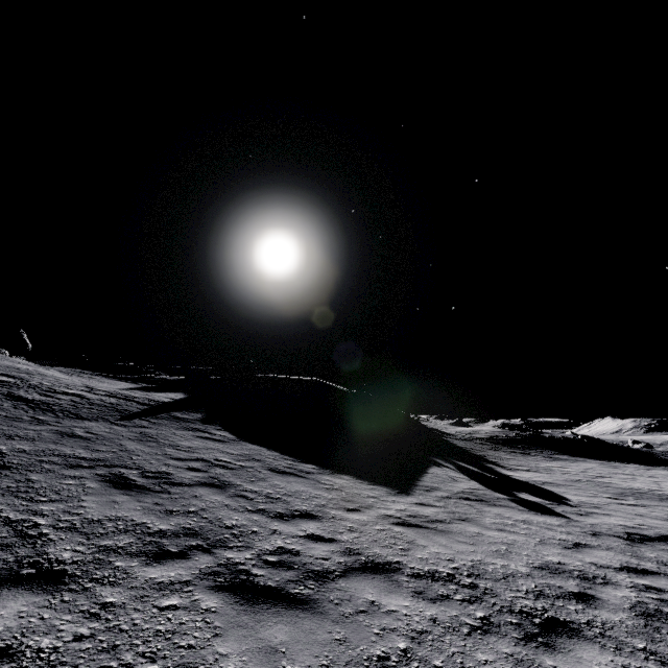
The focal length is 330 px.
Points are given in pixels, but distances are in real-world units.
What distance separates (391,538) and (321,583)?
231cm

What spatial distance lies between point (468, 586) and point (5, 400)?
1570 centimetres

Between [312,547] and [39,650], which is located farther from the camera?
[312,547]

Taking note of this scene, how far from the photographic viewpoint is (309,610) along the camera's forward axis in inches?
144

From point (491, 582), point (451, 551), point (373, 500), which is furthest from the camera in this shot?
point (373, 500)

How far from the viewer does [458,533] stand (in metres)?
6.81

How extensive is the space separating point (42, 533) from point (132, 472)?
3.05 m

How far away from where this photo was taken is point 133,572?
12.8ft

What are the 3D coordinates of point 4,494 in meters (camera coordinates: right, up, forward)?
(-5.15, -2.51, 5.23)

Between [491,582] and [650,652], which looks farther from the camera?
[491,582]

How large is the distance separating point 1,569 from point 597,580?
8182 millimetres

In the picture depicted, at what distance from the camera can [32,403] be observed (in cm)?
1246

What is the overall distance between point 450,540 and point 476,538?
71 cm

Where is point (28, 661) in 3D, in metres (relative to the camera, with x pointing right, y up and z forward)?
(-2.33, -2.50, 2.55)

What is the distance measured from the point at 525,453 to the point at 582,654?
3352 centimetres

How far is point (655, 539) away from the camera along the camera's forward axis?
27.0 feet

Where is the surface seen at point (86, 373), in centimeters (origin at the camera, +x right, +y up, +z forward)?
(-2354, -372, 3172)

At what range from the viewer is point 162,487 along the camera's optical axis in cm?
670

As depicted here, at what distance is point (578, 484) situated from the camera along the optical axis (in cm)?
1573

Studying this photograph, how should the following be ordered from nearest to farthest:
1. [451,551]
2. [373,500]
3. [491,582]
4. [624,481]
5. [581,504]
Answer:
[491,582]
[451,551]
[373,500]
[581,504]
[624,481]

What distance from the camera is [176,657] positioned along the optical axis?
2.78 metres

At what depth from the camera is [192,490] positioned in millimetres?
6891

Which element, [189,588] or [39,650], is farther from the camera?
[189,588]
